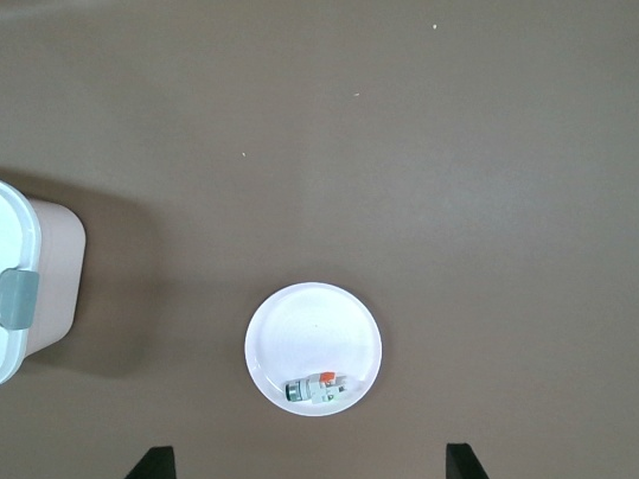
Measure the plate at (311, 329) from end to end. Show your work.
Physical size ≈ 18.4 cm
Edges: (245, 349), (381, 349)
Apparent size = 381 − 245 = 136 px
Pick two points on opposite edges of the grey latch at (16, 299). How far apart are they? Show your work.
Physical size ≈ 6.5 cm
Edges: (12, 330), (20, 270)
Apparent size = √((20 − 12)² + (330 − 270)²) = 61 px
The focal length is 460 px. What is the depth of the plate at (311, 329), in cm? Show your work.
Distance = focal length × physical size / apparent size = 460 × 18.4 / 136 = 62.2 cm
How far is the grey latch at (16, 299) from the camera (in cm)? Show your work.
Distance = focal length × physical size / apparent size = 460 × 6.5 / 61 = 49.0 cm
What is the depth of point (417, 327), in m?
0.628
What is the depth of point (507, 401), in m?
0.633
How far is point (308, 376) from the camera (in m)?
0.637
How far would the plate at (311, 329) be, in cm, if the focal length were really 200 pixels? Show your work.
Distance = focal length × physical size / apparent size = 200 × 18.4 / 136 = 27.1 cm
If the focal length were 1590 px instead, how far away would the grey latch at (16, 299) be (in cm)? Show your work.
Distance = focal length × physical size / apparent size = 1590 × 6.5 / 61 = 169.4 cm
